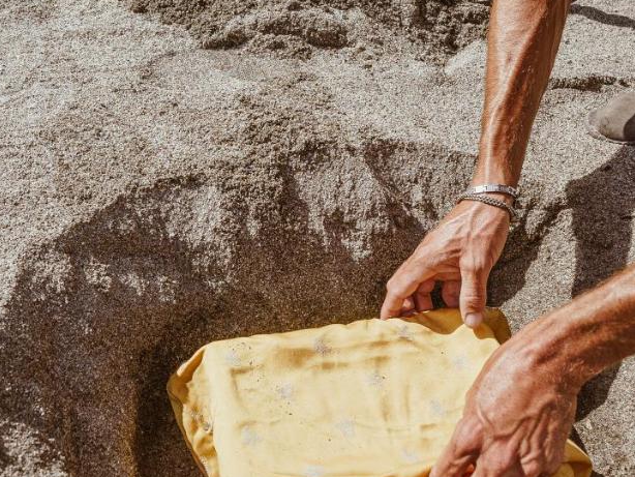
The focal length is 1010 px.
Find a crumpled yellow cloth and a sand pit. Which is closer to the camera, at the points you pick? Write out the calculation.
Crumpled yellow cloth: at (338, 435), depth ≈ 87.3 cm
Sand pit: at (181, 304), depth ≈ 97.7 cm
Compare the depths: 87.3 < 97.7
Closer: crumpled yellow cloth
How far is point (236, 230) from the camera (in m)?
1.01
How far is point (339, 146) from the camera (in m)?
1.09
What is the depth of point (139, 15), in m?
1.32
